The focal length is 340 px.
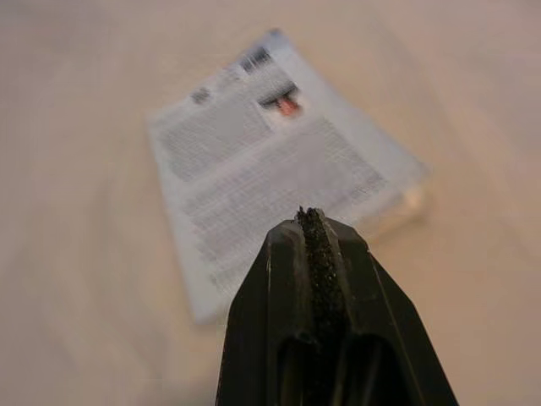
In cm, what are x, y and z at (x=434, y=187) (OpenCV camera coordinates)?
(7.8, -0.6, 16.2)

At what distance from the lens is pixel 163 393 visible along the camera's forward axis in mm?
142

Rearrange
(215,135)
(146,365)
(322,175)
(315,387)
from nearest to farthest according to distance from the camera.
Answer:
(315,387), (146,365), (322,175), (215,135)

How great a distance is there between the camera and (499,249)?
0.457 ft

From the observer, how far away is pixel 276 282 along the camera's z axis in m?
0.07

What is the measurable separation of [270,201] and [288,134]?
0.155ft

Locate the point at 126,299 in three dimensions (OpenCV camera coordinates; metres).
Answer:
(-0.072, 0.050, 0.171)

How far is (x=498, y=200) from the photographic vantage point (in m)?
0.15

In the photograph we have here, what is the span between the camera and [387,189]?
16.6cm

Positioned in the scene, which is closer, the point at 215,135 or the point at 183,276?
the point at 183,276

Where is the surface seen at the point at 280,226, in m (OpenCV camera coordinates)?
(0.003, 0.007, 0.091)

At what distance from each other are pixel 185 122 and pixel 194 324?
14.0 centimetres

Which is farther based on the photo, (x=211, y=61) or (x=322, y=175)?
(x=211, y=61)

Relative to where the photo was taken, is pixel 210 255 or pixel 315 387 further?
pixel 210 255

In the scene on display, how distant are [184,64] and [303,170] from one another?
167mm

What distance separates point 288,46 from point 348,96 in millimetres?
76

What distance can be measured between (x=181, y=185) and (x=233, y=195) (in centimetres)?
3.7

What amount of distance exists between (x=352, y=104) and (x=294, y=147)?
0.156ft

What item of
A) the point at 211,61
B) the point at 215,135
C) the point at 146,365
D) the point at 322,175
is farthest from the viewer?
the point at 211,61

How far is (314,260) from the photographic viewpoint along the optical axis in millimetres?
73

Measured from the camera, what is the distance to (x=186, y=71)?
278 mm

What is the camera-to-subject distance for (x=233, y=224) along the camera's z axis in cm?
17.6

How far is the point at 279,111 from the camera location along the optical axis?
216 mm
